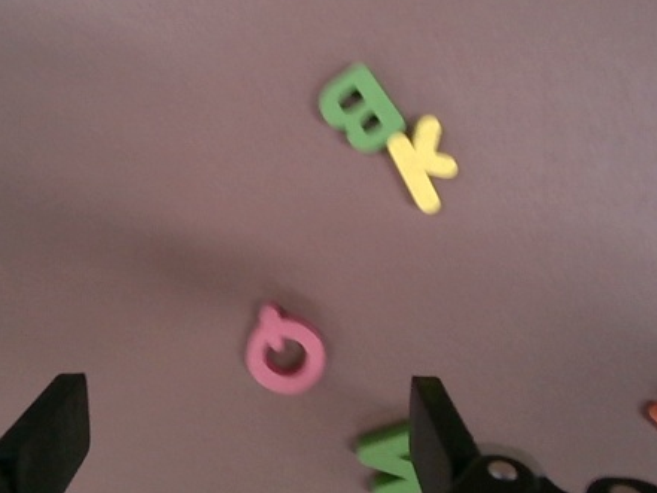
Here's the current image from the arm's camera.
Up-down offset from the TCP line to the small green letter seen at (358, 107), per the wrist camera, in centimetres?
Up 8.9 cm
Gripper needs to go left or right to reach the small green letter seen at (358, 107)?
Right
Relative to my fingertips, how far to the side is the pink letter seen at (274, 328), in centimetres?
Right 0.6 cm
With 13 cm more along my pointing direction, would I still be short of the pink letter seen at (274, 328)?
No
fingertips to the small green letter seen at (358, 107), forward component along the approach axis only, in centimetres?
6.7 cm
